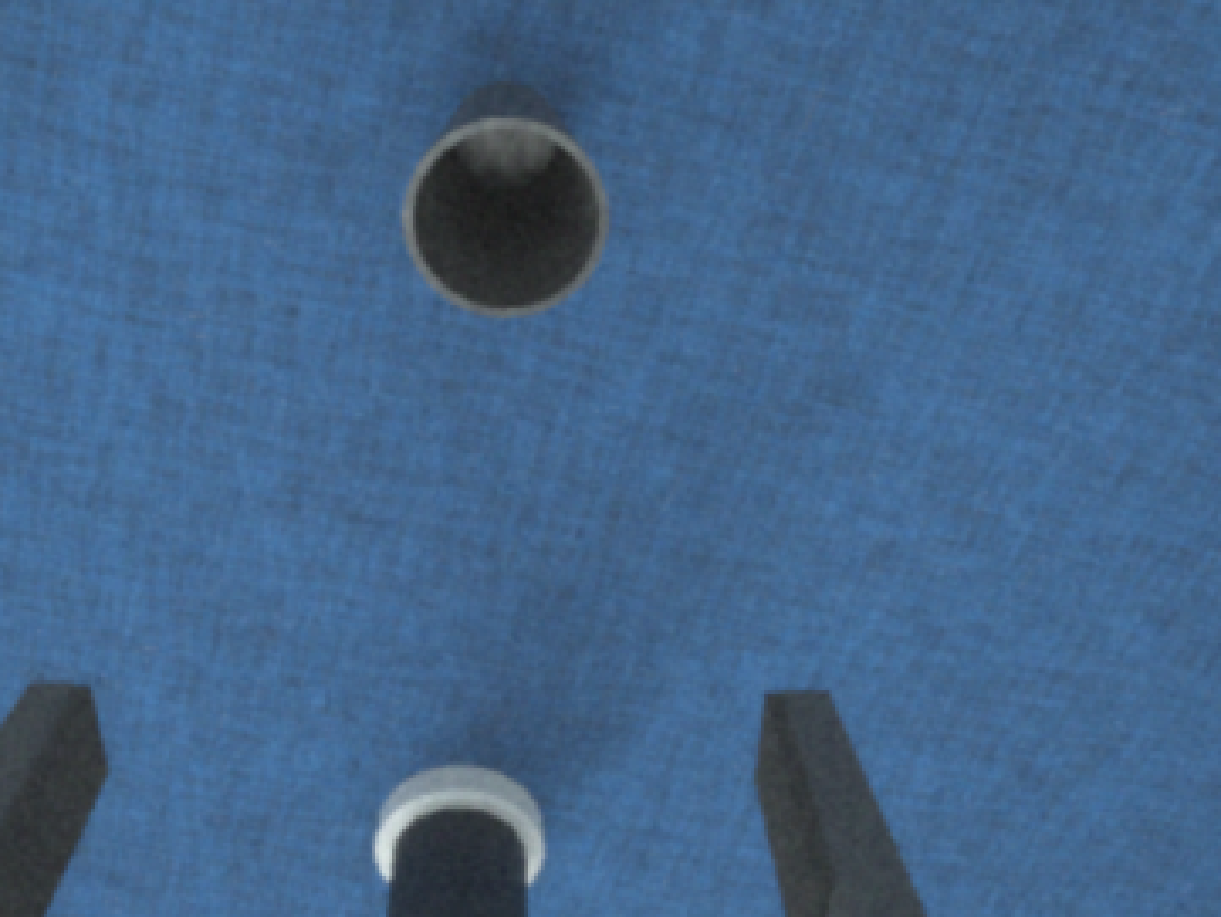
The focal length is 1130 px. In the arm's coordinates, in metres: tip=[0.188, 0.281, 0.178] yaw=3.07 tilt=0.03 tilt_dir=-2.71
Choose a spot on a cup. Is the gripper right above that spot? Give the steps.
Cup: at (505, 204)
Spot straight below the gripper: (477, 124)
Gap right in the image ~ 0.008 m
Gap up in the image ~ -0.048 m
Image right, in the arm's axes = (cos(yaw), sin(yaw)) = (cos(3.07), sin(3.07)) = (-0.997, 0.072)
Image up, in the arm's axes = (-sin(yaw), cos(yaw)) = (-0.072, -0.997)
Move = gap right * image right + gap up * image up = 0.008 * (-0.997, 0.072) + (-0.048) * (-0.072, -0.997) = (-0.005, 0.048) m
New position = tip + move = (0.188, 0.281) + (-0.005, 0.048) = (0.183, 0.329) m
Length of the move = sqrt((-0.005)**2 + 0.048**2) = 0.048 m
Lined up (within 0.02 m)? 0.048 >= 0.02, so no
